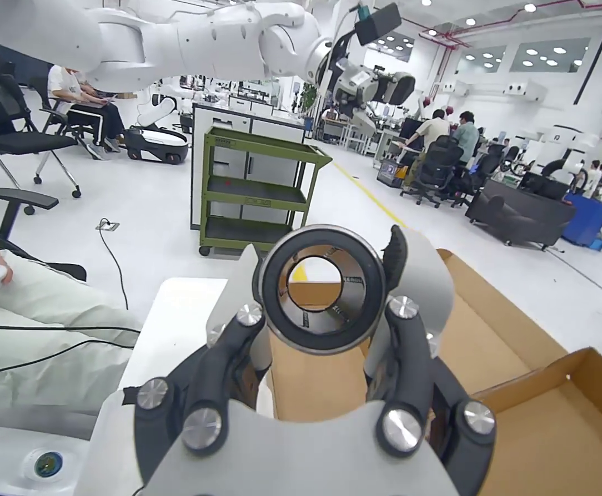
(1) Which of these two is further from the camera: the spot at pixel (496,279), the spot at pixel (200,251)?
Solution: the spot at pixel (496,279)
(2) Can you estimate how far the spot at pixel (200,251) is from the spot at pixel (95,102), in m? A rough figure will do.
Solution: 2.4 meters
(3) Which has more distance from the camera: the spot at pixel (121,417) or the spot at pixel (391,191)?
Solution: the spot at pixel (391,191)
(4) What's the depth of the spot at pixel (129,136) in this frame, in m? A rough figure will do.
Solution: 2.9 meters
